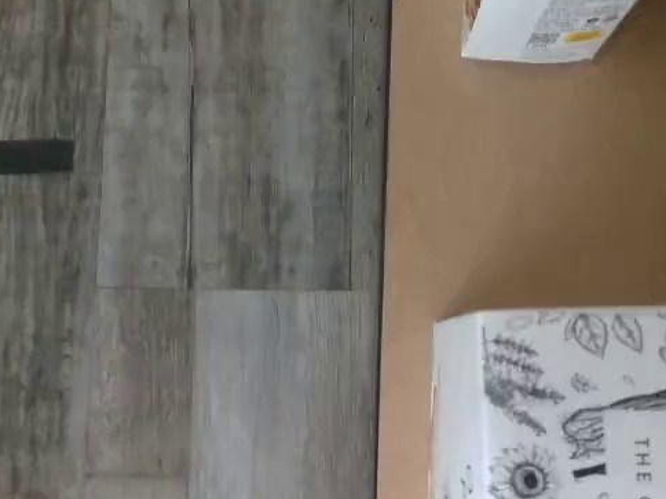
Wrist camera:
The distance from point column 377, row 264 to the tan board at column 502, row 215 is 9.4 centimeters.
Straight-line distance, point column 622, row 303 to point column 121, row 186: 26.2 centimeters.
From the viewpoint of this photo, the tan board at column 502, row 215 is 36.2 centimeters away.
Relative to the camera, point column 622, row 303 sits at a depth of 35.6 centimeters.
